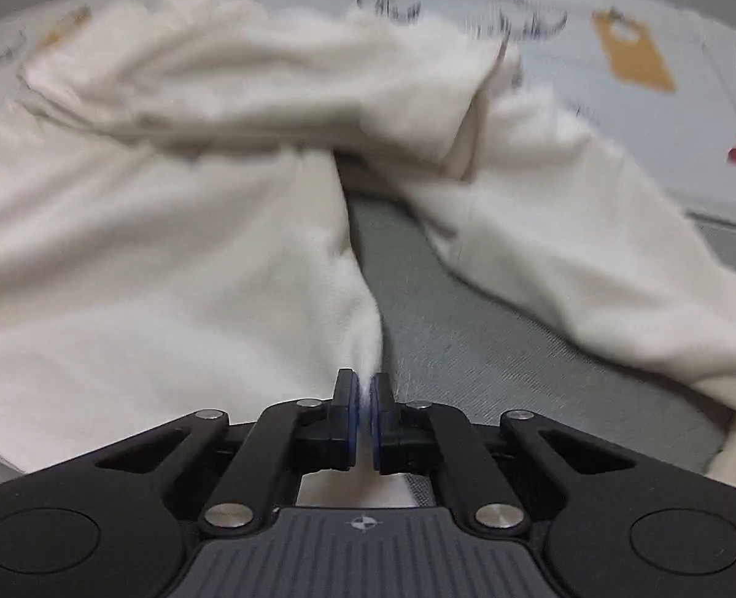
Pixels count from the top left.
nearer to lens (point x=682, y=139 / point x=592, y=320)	point x=592, y=320
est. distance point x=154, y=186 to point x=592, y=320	21 cm
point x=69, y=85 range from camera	24 cm
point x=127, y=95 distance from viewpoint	22 cm
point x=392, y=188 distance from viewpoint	22 cm
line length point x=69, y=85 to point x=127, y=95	7 cm
